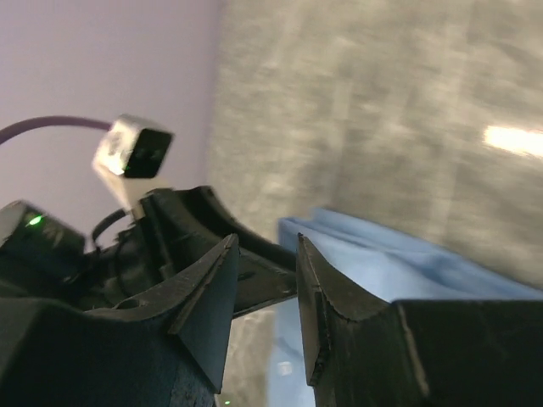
* **camera-nearest of the point at (473, 283) and the point at (394, 87):** The point at (473, 283)
* **camera-nearest of the point at (60, 374) and the point at (36, 265):** The point at (60, 374)
* **camera-nearest of the point at (69, 126) and the point at (366, 164):** The point at (366, 164)
* **real distance the point at (25, 153) to the point at (69, 126):** 0.09 m
